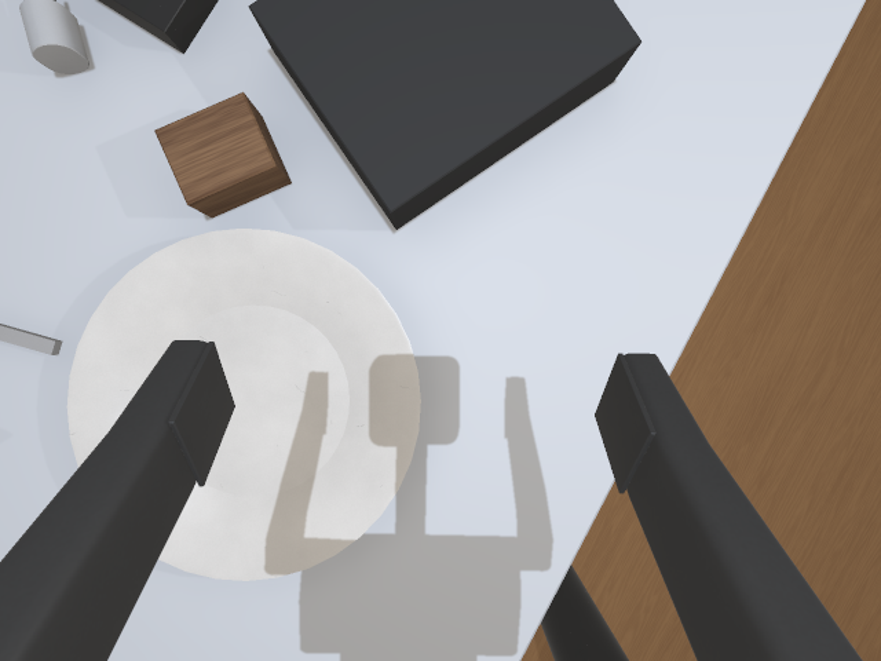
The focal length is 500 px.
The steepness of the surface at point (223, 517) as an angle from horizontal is 21°.
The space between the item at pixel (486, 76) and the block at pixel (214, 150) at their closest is 0.028m.
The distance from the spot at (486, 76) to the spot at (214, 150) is 0.154m.
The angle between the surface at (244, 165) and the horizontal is 0°.
